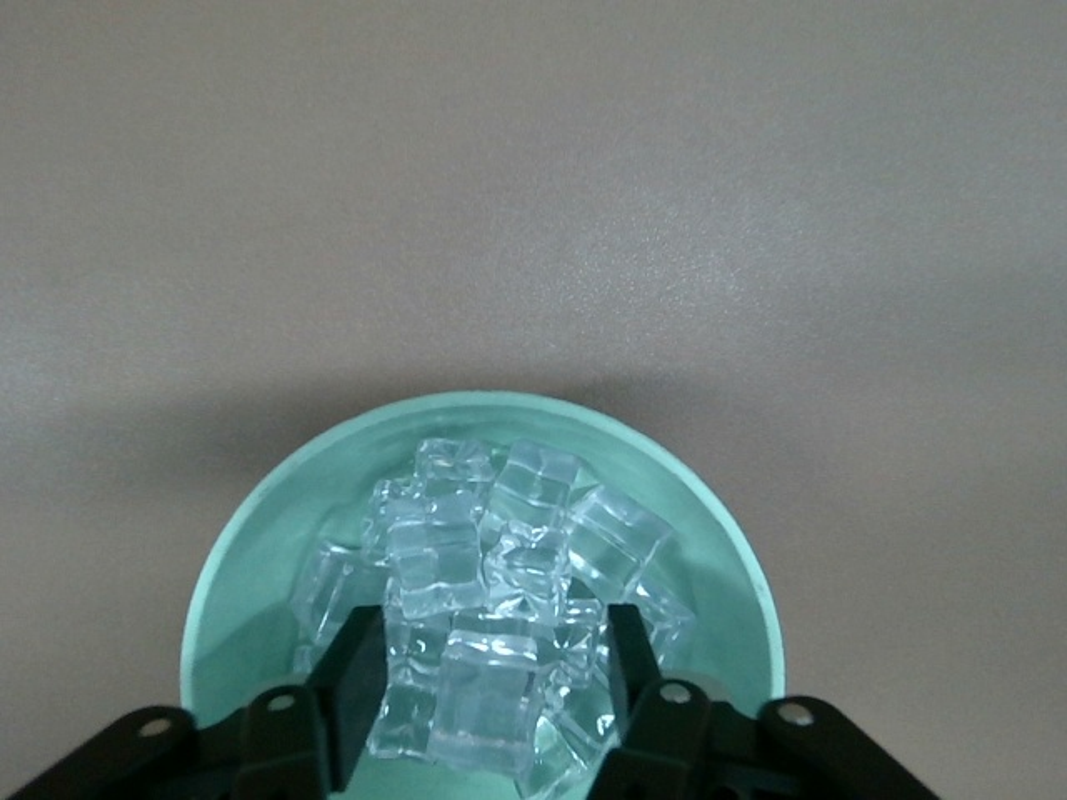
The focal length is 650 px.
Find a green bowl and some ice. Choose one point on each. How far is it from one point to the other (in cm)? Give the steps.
Green bowl: pixel (239, 642), depth ≈ 15.4 cm
Ice: pixel (617, 534), depth ≈ 16.6 cm
Gap in the image plane ≈ 9.5 cm
Depth gap = 16.6 − 15.4 = 1.2 cm
Straight-line distance = √(gap in the image plane² + depth gap²) = √(9.5² + 1.2²) = 9.6 cm
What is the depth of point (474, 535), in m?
0.162
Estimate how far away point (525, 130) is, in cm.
18.5
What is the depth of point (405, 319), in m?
0.189
